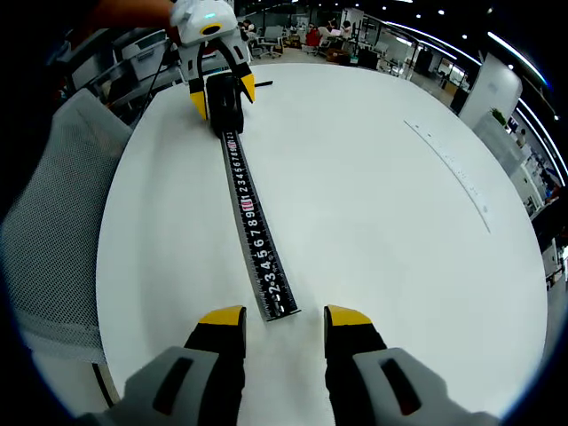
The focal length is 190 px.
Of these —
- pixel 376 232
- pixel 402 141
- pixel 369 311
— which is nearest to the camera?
pixel 369 311

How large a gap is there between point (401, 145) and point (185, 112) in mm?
415

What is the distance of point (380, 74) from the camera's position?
1.883 feet

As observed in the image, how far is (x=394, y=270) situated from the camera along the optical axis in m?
0.15

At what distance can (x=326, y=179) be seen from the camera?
205mm

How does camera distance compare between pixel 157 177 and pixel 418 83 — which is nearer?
pixel 157 177

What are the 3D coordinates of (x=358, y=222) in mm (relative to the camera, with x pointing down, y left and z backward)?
(3, -73, -179)

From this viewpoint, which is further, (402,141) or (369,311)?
(402,141)

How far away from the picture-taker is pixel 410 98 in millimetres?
431

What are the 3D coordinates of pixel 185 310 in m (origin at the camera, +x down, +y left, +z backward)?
(0.077, 0.087, -0.129)

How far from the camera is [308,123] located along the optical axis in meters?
0.26

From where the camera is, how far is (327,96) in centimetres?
33.2

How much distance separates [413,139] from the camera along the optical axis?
27.7 cm

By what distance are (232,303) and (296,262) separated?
6.5 centimetres

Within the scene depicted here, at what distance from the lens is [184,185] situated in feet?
0.64

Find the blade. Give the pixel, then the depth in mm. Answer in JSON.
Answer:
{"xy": [252, 240], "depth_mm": 154}

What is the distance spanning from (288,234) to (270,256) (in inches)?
1.24

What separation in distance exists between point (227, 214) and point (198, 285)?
74 mm
